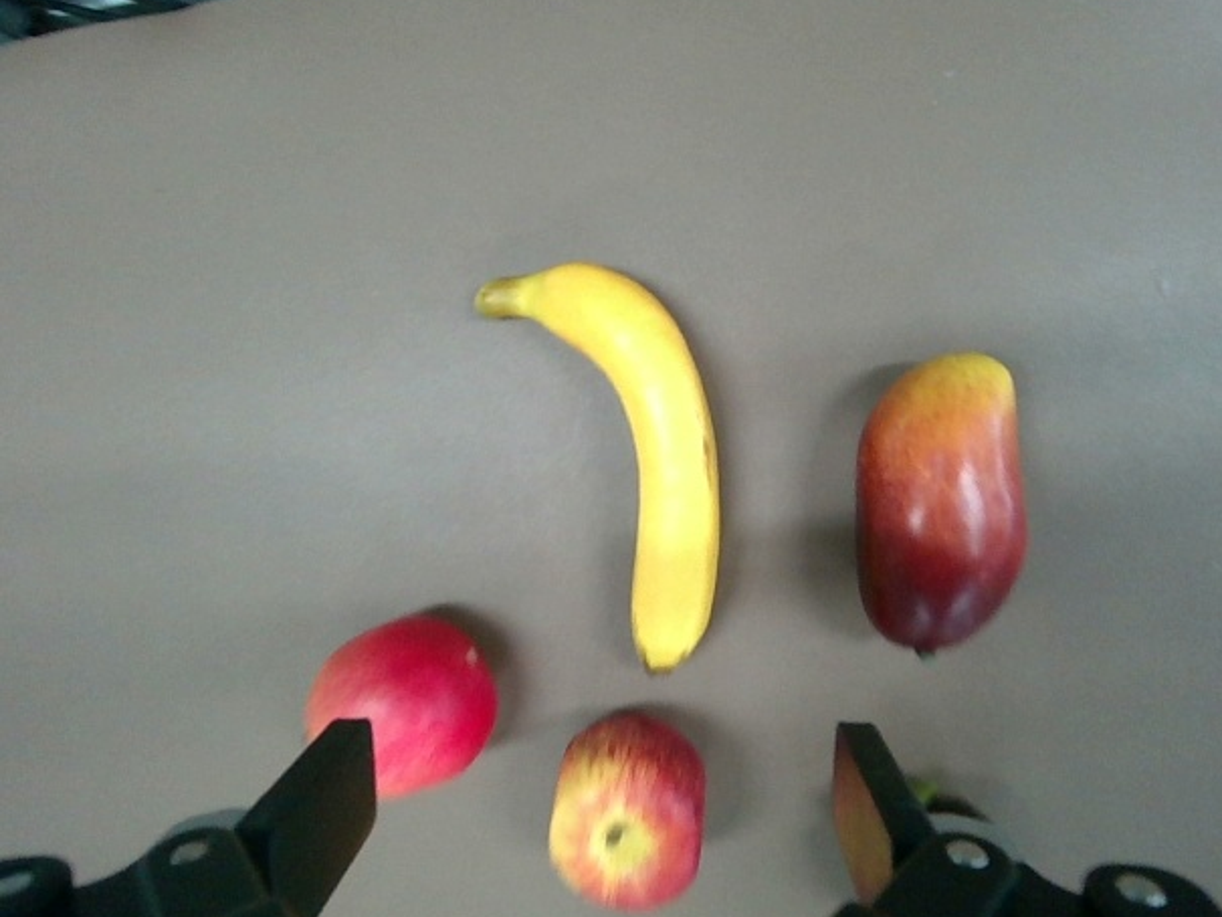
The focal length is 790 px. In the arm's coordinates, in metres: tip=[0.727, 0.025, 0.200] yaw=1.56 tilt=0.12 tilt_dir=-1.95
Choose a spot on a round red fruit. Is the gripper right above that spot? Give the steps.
Round red fruit: pixel (402, 697)
Spot straight below the gripper: (674, 597)
Error right in the image ~ -0.109 m
Error up in the image ~ -0.036 m
Image right, in the arm's axes = (cos(yaw), sin(yaw)) = (cos(1.56), sin(1.56)) = (0.011, 1.000)
Image up, in the arm's axes = (-sin(yaw), cos(yaw)) = (-1.000, 0.011)
Move = error right * image right + error up * image up = -0.109 * (0.011, 1.000) + (-0.036) * (-1.000, 0.011) = (0.035, -0.109) m
Goal = tip + move = (0.727, 0.025) + (0.035, -0.109) = (0.762, -0.084) m
Length of the move = sqrt(0.035**2 + (-0.109)**2) = 0.114 m
Lined up (within 0.02 m)? 0.114 >= 0.02, so no
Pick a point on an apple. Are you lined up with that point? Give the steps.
Apple: pixel (629, 806)
Spot straight below the gripper: (674, 597)
Error right in the image ~ -0.018 m
Error up in the image ~ -0.081 m
Image right, in the arm's axes = (cos(yaw), sin(yaw)) = (cos(1.56), sin(1.56)) = (0.011, 1.000)
Image up, in the arm's axes = (-sin(yaw), cos(yaw)) = (-1.000, 0.011)
Move = error right * image right + error up * image up = -0.018 * (0.011, 1.000) + (-0.081) * (-1.000, 0.011) = (0.081, -0.019) m
Goal = tip + move = (0.727, 0.025) + (0.081, -0.019) = (0.808, 0.006) m
Length of the move = sqrt(0.081**2 + (-0.019)**2) = 0.083 m
Lined up (within 0.02 m)? 0.083 >= 0.02, so no
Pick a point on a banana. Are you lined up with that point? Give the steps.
Banana: pixel (651, 447)
Spot straight below the gripper: (674, 597)
Error right in the image ~ -0.008 m
Error up in the image ~ 0.063 m
Image right, in the arm's axes = (cos(yaw), sin(yaw)) = (cos(1.56), sin(1.56)) = (0.011, 1.000)
Image up, in the arm's axes = (-sin(yaw), cos(yaw)) = (-1.000, 0.011)
Move = error right * image right + error up * image up = -0.008 * (0.011, 1.000) + 0.063 * (-1.000, 0.011) = (-0.063, -0.007) m
Goal = tip + move = (0.727, 0.025) + (-0.063, -0.007) = (0.664, 0.018) m
Length of the move = sqrt((-0.063)**2 + (-0.007)**2) = 0.063 m
Lined up (within 0.02 m)? 0.063 >= 0.02, so no
